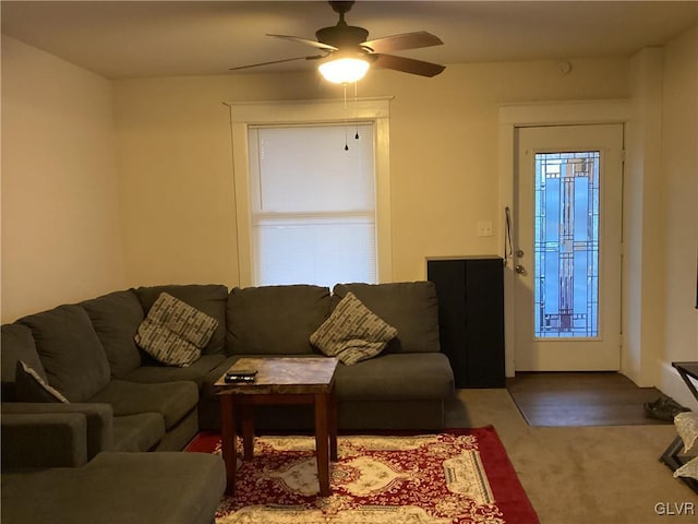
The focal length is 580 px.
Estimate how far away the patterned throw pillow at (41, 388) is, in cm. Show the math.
Opposite edges: (17, 361), (66, 403)
Physical size ~ 29.2 cm
Size in pixels = sqrt((66 - 17)**2 + (403 - 361)**2) = 65 px
Depth = focal length * physical size / size in pixels = 580 * 29.2 / 65 = 260.6 cm
